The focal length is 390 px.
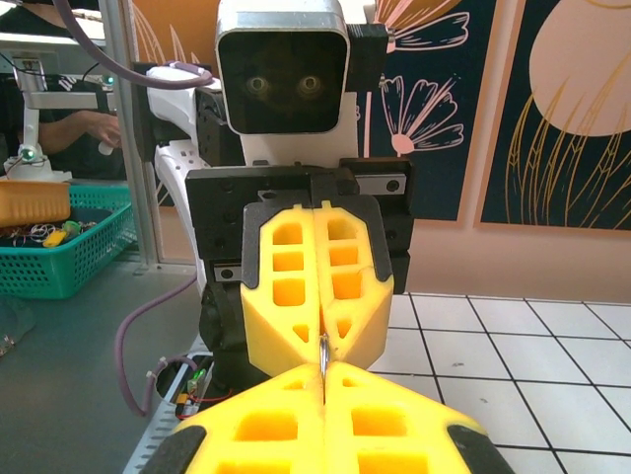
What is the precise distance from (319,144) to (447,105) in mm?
534

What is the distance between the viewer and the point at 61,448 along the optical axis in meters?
0.389

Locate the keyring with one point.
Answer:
[322, 355]

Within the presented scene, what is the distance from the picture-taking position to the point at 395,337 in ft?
1.869

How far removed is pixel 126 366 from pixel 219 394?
14.6 cm

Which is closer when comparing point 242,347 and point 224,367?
point 242,347

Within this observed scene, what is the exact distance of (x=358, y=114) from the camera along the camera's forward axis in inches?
25.60

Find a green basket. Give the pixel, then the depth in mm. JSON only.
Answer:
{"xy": [60, 251], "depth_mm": 588}

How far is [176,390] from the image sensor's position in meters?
0.465

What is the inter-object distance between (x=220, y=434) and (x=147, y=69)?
51.7 centimetres

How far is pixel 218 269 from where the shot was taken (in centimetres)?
18.6

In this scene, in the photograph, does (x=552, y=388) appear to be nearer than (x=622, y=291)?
Yes

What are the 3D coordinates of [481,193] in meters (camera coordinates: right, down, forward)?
(0.295, -0.085, 0.688)

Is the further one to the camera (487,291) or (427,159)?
(487,291)

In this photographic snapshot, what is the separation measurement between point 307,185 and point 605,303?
0.729 meters

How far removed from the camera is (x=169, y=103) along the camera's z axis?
0.404 m

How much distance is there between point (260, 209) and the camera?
148mm

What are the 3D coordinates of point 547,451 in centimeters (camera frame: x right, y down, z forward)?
(24.1, 21.8, 40.0)

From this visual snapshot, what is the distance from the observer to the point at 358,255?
13.5 centimetres
